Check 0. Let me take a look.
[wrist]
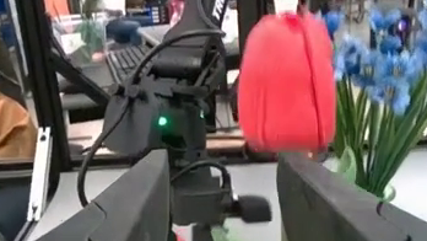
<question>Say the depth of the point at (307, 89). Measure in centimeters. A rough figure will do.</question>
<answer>12</answer>
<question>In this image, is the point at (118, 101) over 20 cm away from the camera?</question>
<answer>yes</answer>
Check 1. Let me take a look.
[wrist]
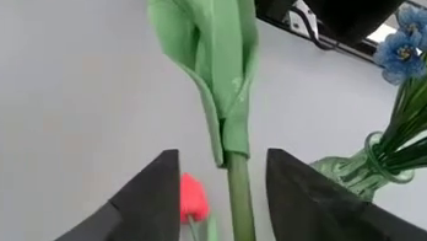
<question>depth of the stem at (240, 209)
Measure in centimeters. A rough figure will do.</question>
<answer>9</answer>
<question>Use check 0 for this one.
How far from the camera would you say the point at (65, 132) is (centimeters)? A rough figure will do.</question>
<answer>67</answer>
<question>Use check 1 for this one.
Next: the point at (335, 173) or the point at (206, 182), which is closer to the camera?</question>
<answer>point at (206, 182)</answer>
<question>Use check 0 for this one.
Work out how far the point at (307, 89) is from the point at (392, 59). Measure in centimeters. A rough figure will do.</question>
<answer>24</answer>
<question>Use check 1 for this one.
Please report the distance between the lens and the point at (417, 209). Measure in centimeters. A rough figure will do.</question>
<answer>54</answer>
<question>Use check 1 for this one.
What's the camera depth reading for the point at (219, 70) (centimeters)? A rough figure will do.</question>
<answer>9</answer>
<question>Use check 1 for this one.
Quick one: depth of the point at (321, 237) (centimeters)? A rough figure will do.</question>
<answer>6</answer>
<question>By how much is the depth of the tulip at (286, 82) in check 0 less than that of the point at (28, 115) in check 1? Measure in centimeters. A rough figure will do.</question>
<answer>24</answer>
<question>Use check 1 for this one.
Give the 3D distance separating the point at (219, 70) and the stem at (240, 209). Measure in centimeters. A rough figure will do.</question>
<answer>3</answer>
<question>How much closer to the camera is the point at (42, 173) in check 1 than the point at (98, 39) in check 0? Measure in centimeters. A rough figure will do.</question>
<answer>94</answer>
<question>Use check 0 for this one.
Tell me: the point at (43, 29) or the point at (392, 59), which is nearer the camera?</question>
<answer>point at (392, 59)</answer>
